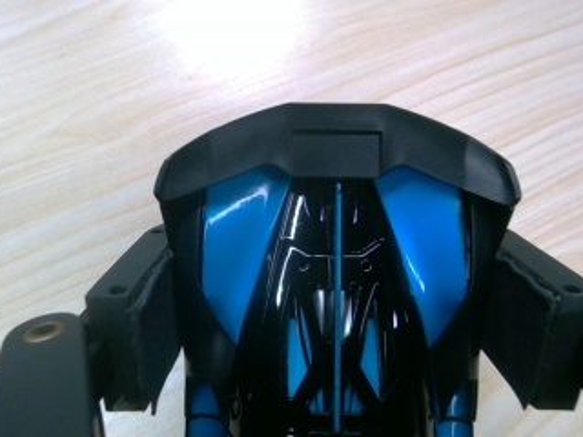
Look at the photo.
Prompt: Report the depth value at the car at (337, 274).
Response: 7 centimeters

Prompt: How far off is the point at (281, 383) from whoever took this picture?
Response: 8 centimeters

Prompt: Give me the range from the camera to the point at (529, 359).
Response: 7 centimeters

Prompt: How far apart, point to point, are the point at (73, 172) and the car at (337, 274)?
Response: 15 centimeters

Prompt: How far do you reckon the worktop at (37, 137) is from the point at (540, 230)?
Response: 23 centimeters

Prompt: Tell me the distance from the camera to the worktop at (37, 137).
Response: 18 centimeters

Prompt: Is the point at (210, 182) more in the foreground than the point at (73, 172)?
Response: Yes

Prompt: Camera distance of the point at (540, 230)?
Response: 17 centimeters

